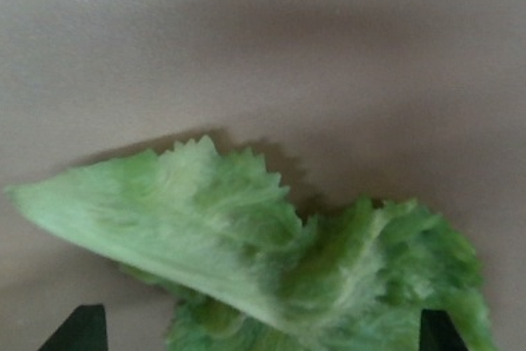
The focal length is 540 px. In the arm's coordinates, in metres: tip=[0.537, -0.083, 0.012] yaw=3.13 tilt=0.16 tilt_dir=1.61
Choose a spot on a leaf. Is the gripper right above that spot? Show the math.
Leaf: pixel (314, 307)
Going straight down, the gripper lands at: (267, 322)
Gap right in the picture ≈ 0.014 m
Gap up in the picture ≈ 0.004 m
Picture right, in the arm's axes = (cos(yaw), sin(yaw)) = (cos(3.13), sin(3.13)) = (-1.000, 0.012)
Picture up, in the arm's axes = (-sin(yaw), cos(yaw)) = (-0.012, -1.000)
Move = gap right × picture right + gap up × picture up = 0.014 × (-1.000, 0.012) + 0.004 × (-0.012, -1.000) = (-0.014, -0.004) m
Target = tip + move = (0.537, -0.083) + (-0.014, -0.004) = (0.523, -0.087) m
Length of the move = √((-0.014)² + (-0.004)²) = 0.015 m
Lined up (within 0.02 m)? 0.015 < 0.02, so yes
